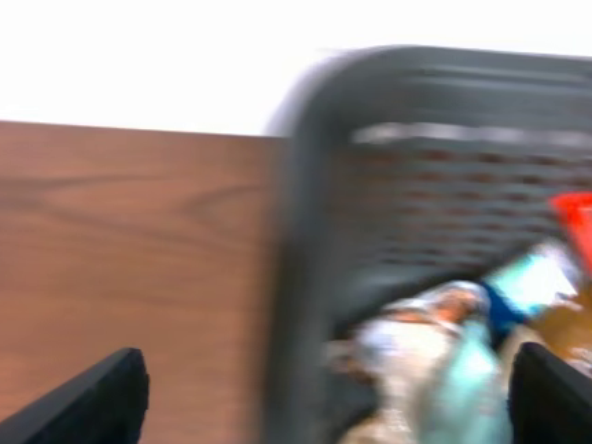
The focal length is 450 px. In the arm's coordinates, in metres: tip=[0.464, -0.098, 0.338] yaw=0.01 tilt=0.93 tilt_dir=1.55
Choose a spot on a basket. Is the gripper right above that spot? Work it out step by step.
Basket: at (445, 135)
Going straight down, the gripper lands at: (290, 426)
Gap right in the picture ~ 0.086 m
Gap up in the picture ~ 0.149 m
Picture right, in the arm's axes = (cos(yaw), sin(yaw)) = (cos(0.01), sin(0.01)) = (1.000, 0.010)
Picture up, in the arm's axes = (-sin(yaw), cos(yaw)) = (-0.010, 1.000)
Move = gap right * picture right + gap up * picture up = 0.086 * (1.000, 0.010) + 0.149 * (-0.010, 1.000) = (0.085, 0.150) m
Target = tip + move = (0.464, -0.098) + (0.085, 0.150) = (0.549, 0.052) m
Distance to move = sqrt(0.085**2 + 0.150**2) = 0.172 m
Lined up (within 0.02 m)? 0.172 >= 0.02, so no
